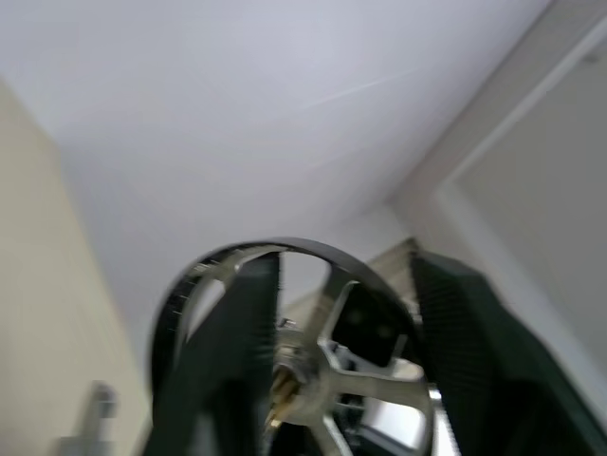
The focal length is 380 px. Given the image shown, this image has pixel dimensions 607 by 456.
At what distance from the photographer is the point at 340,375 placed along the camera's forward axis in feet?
0.34

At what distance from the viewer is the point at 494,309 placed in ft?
0.23

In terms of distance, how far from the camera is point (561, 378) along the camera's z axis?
0.06 m

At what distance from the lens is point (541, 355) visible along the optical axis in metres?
0.07

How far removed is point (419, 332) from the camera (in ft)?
0.29

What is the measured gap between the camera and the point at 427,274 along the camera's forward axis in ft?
0.30

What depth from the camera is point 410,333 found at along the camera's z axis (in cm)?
9.0

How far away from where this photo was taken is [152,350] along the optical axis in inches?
4.71
